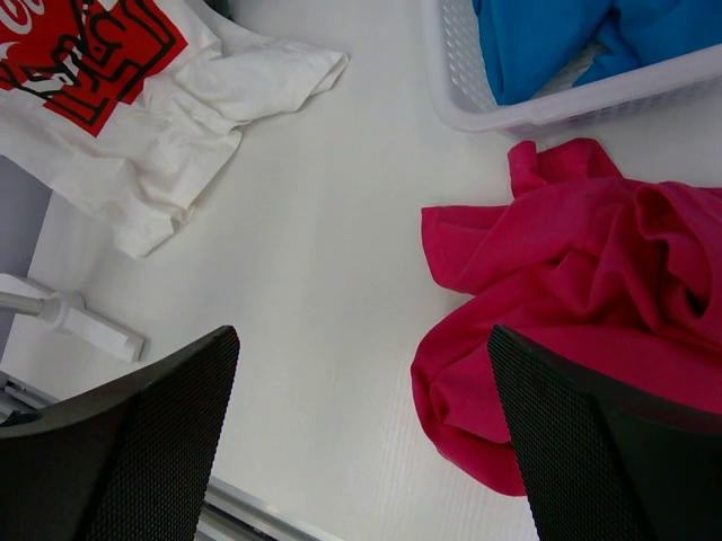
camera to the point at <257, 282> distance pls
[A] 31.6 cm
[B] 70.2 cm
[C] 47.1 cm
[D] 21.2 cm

C

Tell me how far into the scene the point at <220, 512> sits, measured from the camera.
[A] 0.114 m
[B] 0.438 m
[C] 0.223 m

B

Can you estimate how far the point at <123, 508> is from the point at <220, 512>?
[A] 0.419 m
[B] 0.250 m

A

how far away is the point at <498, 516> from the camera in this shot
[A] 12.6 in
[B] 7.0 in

A

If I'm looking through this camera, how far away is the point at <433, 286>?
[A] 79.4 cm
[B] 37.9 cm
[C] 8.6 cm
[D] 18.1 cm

B

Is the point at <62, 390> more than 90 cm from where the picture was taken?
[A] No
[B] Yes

A

